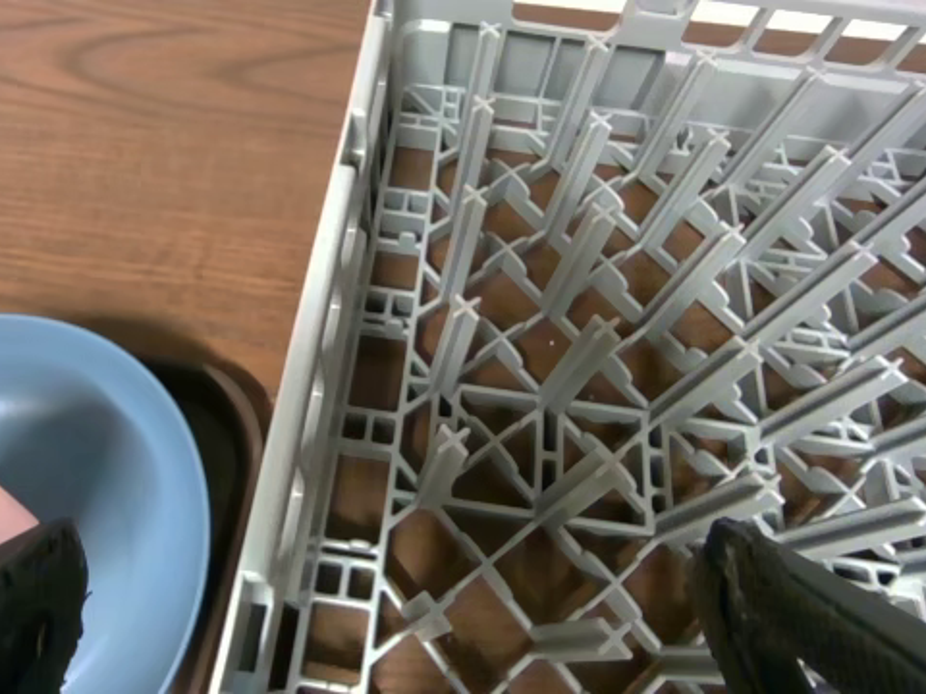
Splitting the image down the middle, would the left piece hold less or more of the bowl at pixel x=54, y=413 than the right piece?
more
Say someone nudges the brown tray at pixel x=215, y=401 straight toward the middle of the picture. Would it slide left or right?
right
